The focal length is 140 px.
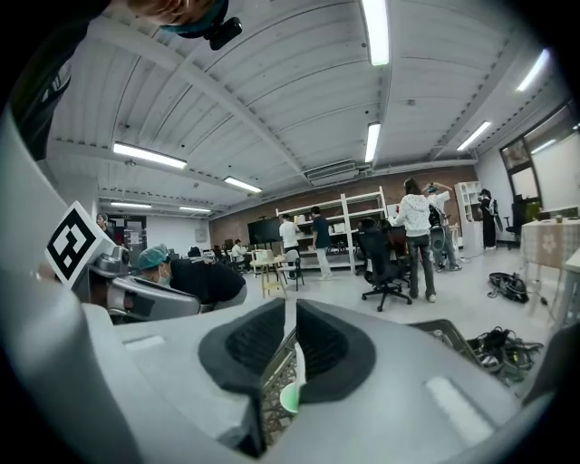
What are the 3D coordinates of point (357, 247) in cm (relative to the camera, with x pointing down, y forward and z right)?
(40.9, 323.4, 168.8)

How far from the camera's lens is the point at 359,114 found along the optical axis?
68.43 inches

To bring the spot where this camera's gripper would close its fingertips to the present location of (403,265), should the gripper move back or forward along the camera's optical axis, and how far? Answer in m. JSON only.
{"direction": "forward", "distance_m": 1.252}

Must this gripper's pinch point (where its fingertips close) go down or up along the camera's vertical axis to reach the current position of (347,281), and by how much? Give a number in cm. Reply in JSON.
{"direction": "down", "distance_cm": 98.8}

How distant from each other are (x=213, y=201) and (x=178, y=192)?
5.124 ft

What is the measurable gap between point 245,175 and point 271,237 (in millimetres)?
1979

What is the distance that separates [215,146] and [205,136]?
1.050 feet

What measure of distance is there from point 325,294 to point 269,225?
8.702 ft

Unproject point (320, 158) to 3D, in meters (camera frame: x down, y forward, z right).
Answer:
(-1.843, 3.134, 0.743)

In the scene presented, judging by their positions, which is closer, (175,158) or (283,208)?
(175,158)

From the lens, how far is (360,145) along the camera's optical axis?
8.635ft

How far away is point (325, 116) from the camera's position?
5.970ft

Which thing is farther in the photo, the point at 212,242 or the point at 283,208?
the point at 212,242

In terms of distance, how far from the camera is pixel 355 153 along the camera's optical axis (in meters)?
2.983

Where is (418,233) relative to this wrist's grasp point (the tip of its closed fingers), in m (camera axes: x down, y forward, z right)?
(-0.033, 1.211, 1.575)

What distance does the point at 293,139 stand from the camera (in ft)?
7.734

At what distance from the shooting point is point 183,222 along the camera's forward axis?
16.072 ft

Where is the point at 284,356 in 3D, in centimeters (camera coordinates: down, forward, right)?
(45.3, 39.2, -2.4)

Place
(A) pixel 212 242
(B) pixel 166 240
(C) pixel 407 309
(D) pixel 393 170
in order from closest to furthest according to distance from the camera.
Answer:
(C) pixel 407 309 < (D) pixel 393 170 < (B) pixel 166 240 < (A) pixel 212 242

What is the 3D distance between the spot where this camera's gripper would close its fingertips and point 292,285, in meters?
3.027

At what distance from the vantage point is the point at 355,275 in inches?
114.38

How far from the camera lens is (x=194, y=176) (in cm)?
276.2

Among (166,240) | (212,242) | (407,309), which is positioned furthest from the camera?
(212,242)

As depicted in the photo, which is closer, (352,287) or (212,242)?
(352,287)

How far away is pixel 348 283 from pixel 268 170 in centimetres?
333.9

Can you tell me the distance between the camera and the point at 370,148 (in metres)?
2.149

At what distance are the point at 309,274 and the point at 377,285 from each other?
2283 mm
